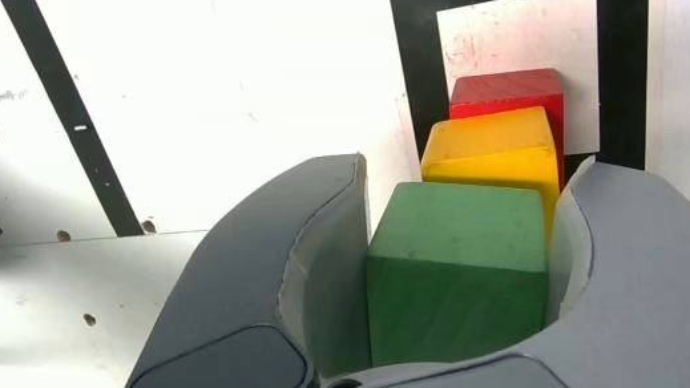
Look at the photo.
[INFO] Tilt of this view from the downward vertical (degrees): 30
